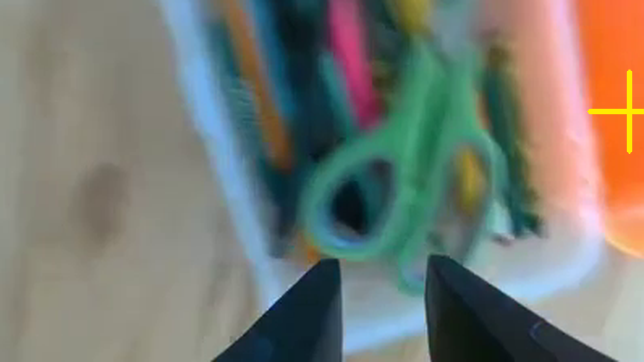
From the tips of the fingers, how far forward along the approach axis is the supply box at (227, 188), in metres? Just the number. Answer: 0.107
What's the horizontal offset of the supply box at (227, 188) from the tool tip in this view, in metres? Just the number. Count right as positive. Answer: -0.054
